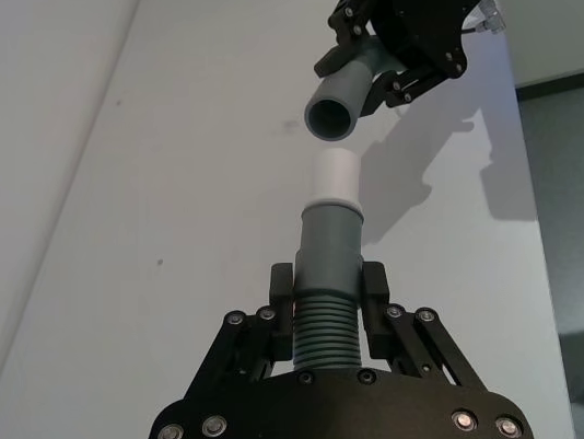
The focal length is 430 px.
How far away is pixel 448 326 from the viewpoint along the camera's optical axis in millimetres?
267

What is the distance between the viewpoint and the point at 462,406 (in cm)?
10.5

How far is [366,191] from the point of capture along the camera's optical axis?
335 millimetres

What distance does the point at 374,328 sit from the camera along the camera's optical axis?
0.147m

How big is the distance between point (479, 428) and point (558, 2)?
3.273 feet

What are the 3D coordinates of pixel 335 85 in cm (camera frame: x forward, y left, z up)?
(21.3, -2.1, 6.6)

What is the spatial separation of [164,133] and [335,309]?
36.2 cm

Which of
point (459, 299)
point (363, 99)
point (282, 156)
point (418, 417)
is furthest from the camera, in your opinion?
point (282, 156)

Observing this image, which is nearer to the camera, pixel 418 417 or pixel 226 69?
pixel 418 417

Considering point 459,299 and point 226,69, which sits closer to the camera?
point 459,299

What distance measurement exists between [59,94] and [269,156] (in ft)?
0.885

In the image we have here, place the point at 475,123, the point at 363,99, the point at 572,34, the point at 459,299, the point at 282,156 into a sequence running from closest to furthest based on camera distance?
1. the point at 363,99
2. the point at 459,299
3. the point at 475,123
4. the point at 282,156
5. the point at 572,34

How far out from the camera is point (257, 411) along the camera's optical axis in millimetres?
108

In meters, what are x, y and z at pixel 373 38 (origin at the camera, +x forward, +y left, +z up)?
(0.234, -0.044, 0.098)

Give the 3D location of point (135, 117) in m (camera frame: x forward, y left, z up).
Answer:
(0.493, 0.176, 0.114)

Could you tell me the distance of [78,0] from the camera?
519 mm

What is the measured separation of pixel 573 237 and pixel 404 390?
3.152 feet

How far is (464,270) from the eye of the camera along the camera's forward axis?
0.279m

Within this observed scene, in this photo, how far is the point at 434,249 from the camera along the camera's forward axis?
0.294m

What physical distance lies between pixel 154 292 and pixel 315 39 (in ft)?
0.947

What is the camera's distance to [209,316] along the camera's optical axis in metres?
0.343

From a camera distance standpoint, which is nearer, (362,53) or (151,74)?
(362,53)

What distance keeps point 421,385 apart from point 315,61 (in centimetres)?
36.8
